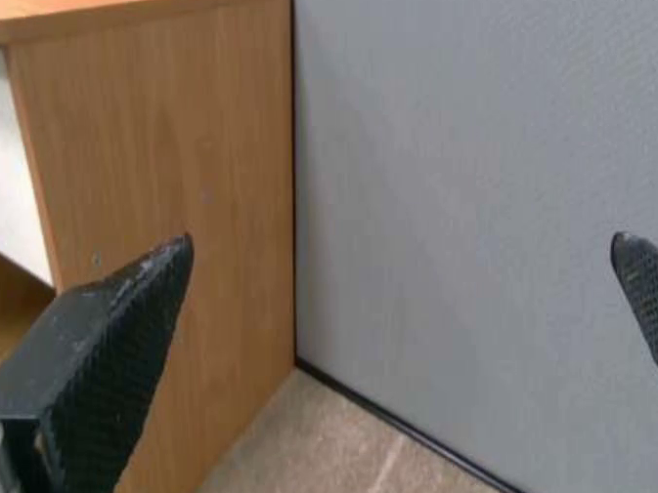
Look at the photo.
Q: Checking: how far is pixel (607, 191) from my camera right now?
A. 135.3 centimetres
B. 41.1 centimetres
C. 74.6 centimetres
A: B
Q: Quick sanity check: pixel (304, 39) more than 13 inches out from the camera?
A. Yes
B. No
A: A
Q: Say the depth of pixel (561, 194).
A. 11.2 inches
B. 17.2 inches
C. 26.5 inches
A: B
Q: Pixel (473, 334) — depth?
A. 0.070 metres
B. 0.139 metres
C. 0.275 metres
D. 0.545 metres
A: D
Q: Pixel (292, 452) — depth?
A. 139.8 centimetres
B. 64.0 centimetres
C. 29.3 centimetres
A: B
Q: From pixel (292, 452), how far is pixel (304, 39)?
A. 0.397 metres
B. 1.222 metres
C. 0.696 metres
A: A
